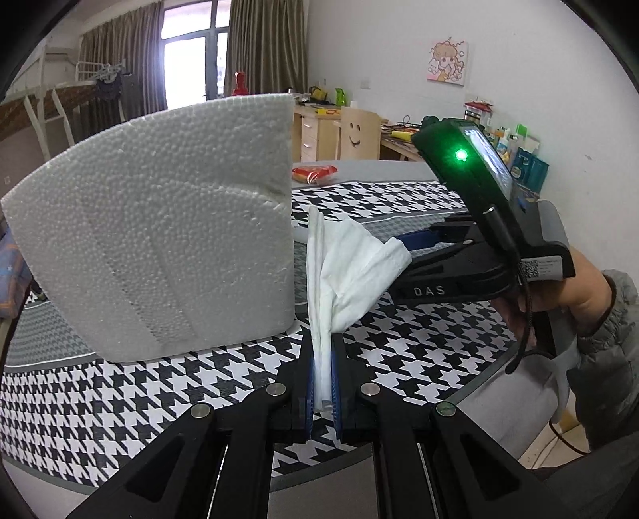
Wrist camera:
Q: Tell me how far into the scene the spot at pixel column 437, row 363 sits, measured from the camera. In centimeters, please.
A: 17.3 centimeters
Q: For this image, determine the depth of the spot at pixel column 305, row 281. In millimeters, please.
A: 233 millimeters
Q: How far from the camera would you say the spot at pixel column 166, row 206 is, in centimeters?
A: 9.0 centimeters
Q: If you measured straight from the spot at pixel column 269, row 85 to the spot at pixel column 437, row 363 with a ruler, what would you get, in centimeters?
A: 367.3 centimeters
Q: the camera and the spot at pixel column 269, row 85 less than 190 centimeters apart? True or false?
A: false
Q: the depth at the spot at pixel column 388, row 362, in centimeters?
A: 17.4 centimeters
